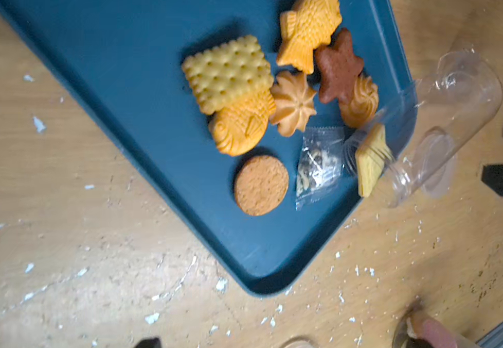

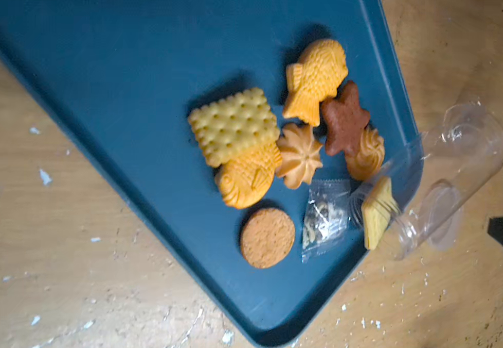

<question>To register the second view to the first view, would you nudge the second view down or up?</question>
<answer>up</answer>
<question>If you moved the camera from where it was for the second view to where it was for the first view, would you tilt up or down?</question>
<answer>down</answer>
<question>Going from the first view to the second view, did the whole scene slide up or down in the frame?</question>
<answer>down</answer>
